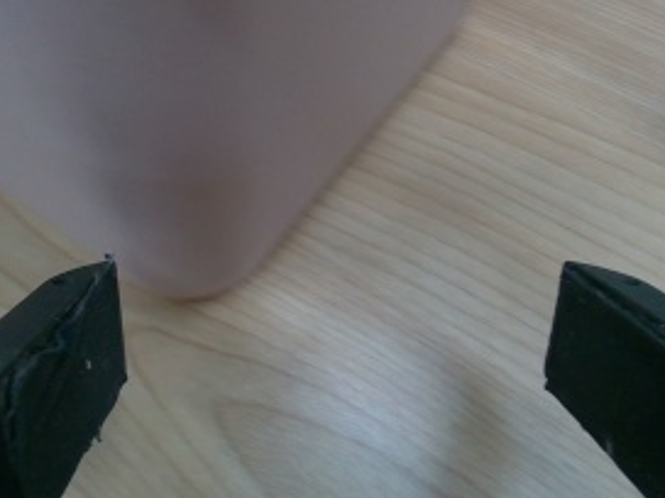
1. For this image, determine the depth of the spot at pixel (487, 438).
11.7 cm from the camera.
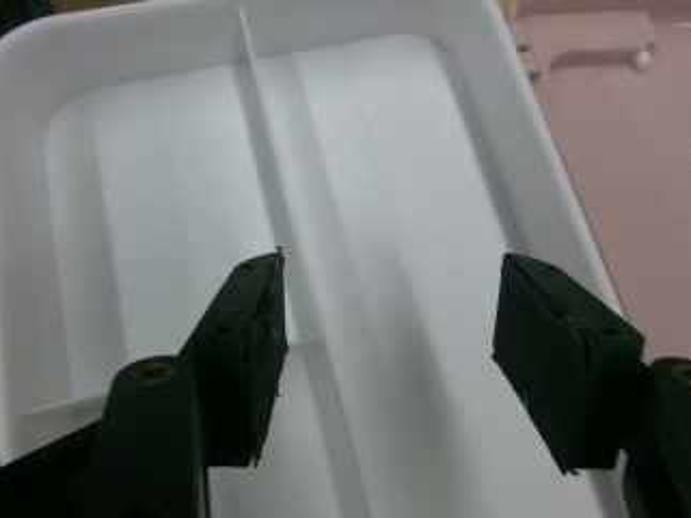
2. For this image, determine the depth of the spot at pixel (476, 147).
18.0 cm from the camera.
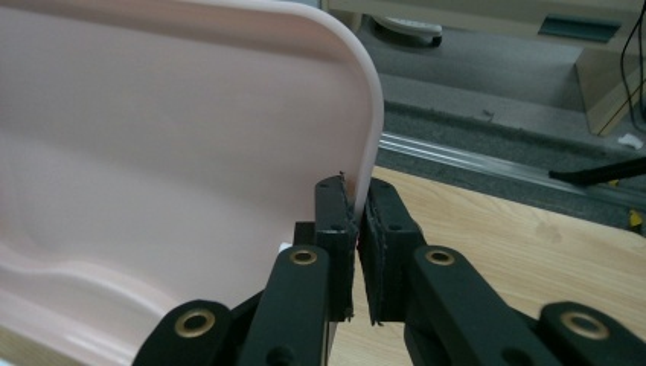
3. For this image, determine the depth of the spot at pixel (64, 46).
16.7 cm from the camera.
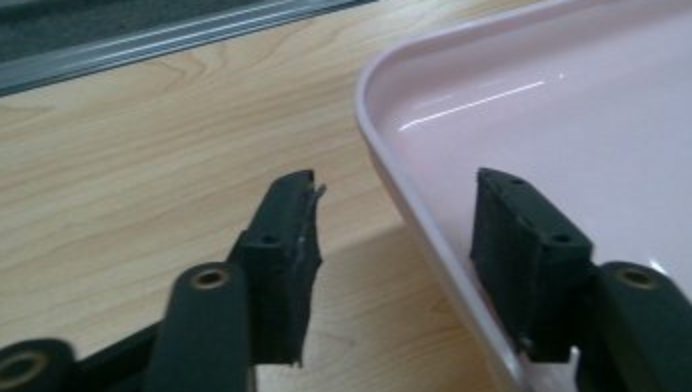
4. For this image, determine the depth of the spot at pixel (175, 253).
19.8 cm from the camera.
